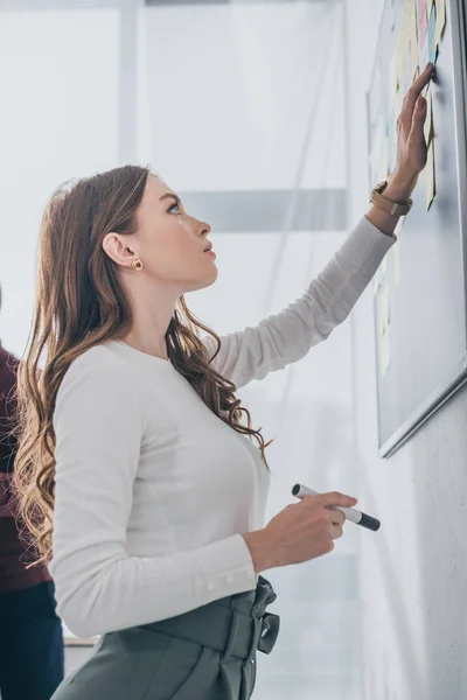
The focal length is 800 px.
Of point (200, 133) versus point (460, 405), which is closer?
point (460, 405)

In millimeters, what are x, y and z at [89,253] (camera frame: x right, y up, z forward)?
(-202, 135, 1118)

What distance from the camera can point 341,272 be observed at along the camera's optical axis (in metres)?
1.33

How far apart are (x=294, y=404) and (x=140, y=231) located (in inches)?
57.8

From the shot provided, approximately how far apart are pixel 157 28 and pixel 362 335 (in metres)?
1.30

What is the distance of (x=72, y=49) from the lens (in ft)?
9.14

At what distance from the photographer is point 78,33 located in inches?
110

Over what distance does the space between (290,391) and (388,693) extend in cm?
96

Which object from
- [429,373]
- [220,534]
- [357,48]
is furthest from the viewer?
[357,48]

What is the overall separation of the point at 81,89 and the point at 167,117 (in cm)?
34

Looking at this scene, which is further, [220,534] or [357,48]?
[357,48]

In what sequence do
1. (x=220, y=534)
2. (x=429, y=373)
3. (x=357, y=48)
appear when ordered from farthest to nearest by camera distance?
(x=357, y=48) → (x=429, y=373) → (x=220, y=534)

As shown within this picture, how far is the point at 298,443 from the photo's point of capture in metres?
2.49

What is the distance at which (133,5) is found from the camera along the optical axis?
277 centimetres

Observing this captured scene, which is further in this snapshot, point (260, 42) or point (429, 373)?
point (260, 42)

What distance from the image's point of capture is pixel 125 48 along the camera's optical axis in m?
2.77

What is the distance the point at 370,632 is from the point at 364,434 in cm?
56

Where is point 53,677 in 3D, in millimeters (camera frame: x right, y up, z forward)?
(-375, -681, 1656)

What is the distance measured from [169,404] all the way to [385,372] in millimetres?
806

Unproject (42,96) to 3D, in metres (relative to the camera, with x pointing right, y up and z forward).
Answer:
(-0.66, 0.88, 2.77)

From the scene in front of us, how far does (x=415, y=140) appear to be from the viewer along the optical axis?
1181 mm

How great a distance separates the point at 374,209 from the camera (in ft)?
4.23

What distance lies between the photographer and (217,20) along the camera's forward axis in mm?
2744
